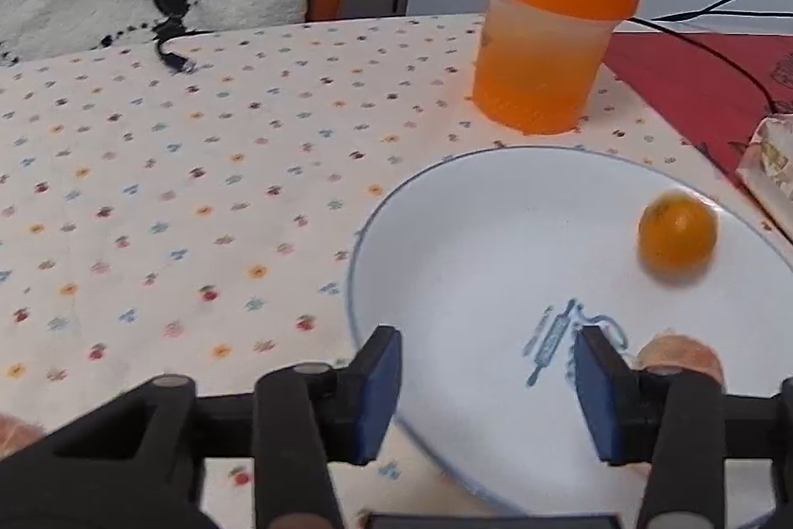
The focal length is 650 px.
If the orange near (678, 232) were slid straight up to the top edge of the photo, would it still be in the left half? no
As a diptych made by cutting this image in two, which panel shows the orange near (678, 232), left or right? right
